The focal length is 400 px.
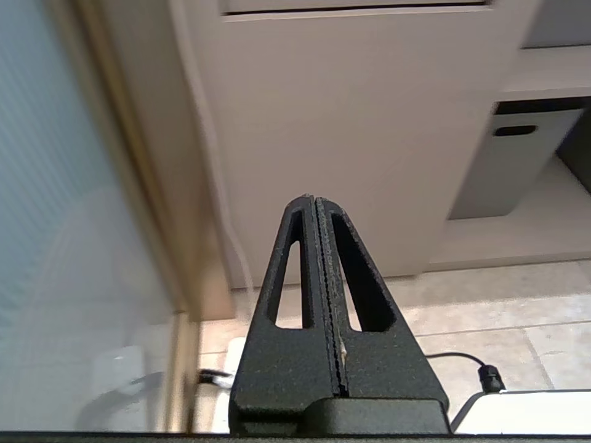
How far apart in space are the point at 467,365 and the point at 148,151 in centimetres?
66.8

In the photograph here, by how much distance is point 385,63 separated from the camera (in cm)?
48.2

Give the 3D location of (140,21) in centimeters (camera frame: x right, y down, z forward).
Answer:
(-14.7, -18.9, 37.2)

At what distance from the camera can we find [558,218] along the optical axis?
940 mm

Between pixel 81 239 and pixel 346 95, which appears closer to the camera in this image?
pixel 81 239

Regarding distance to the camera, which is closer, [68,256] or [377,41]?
[68,256]

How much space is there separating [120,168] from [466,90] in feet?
1.43

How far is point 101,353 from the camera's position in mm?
374

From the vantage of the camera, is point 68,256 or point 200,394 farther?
point 200,394

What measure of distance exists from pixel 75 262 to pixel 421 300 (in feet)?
2.25

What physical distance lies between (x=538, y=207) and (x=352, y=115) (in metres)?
0.66

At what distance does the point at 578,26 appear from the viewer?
60.2 cm

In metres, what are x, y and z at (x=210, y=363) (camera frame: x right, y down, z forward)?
(-0.163, 0.270, 0.749)

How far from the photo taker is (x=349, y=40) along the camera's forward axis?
45.5 cm

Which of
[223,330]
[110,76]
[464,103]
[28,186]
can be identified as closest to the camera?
[28,186]

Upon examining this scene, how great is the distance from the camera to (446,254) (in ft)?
2.85

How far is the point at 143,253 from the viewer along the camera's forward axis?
522 millimetres

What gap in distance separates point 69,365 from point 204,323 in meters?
0.51

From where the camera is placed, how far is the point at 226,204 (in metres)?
0.59

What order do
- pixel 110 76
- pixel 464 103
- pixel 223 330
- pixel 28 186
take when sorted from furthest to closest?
1. pixel 223 330
2. pixel 464 103
3. pixel 110 76
4. pixel 28 186

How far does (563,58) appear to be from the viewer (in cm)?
60.8

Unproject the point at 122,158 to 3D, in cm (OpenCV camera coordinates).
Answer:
(-19.0, -6.9, 42.8)

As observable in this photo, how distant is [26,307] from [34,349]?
0.03m
